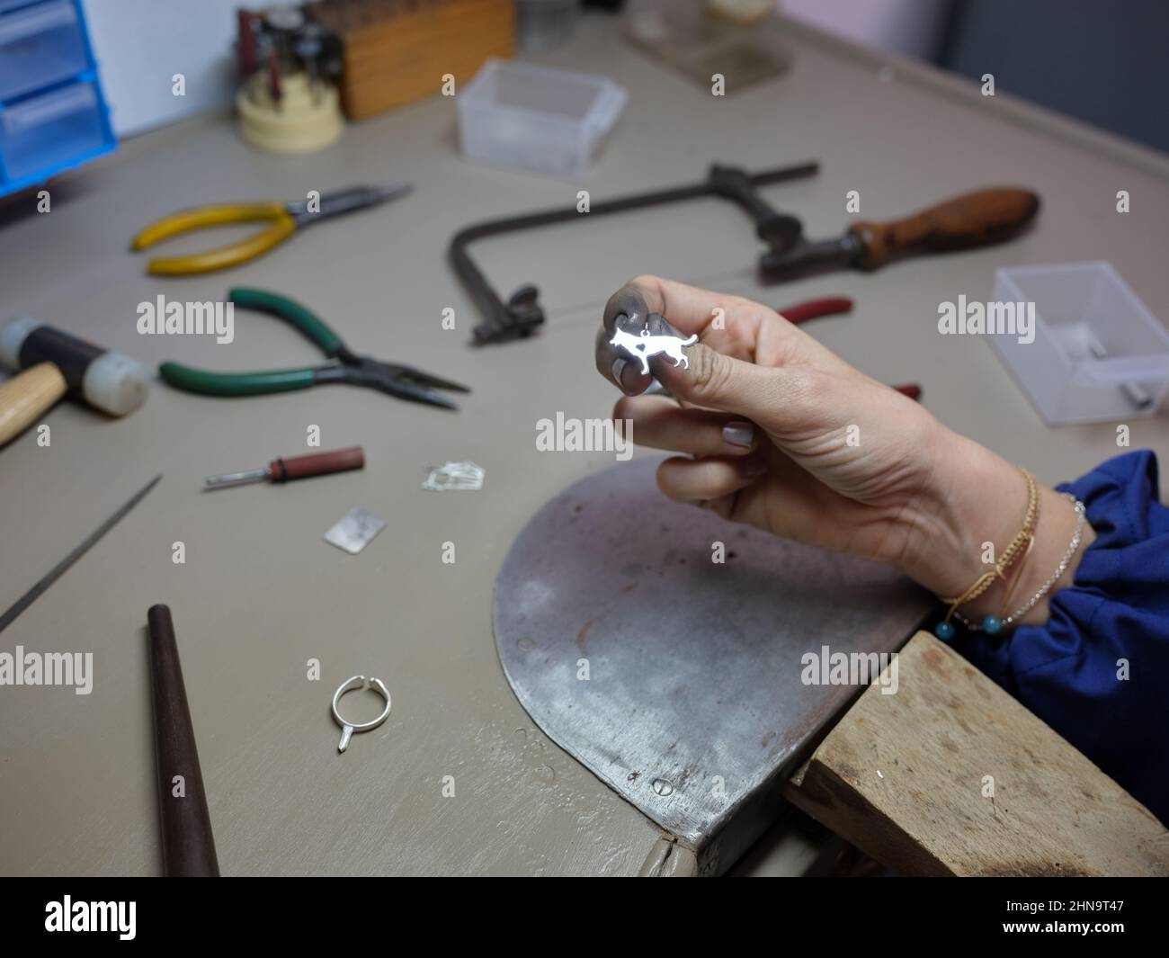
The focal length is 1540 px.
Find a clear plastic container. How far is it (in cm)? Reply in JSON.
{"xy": [537, 116], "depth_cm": 78.1}
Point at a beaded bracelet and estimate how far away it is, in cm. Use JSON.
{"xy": [998, 567], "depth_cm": 58.0}
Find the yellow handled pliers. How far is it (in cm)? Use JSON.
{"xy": [254, 213], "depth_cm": 73.6}
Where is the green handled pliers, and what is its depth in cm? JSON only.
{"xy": [312, 373], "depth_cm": 65.2}
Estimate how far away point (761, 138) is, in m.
0.843
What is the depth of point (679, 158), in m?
0.819
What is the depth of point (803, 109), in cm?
87.4
